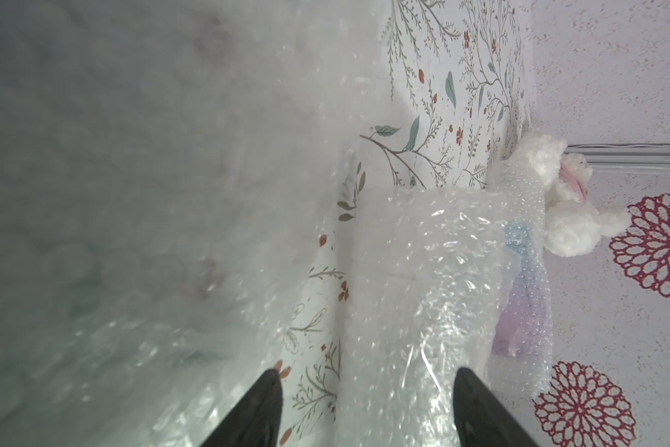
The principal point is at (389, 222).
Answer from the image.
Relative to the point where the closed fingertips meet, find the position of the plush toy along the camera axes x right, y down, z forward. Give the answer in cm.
(26.4, -5.1, 26.5)

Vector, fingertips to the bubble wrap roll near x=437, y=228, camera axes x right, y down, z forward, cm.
(2.9, -4.8, 3.0)

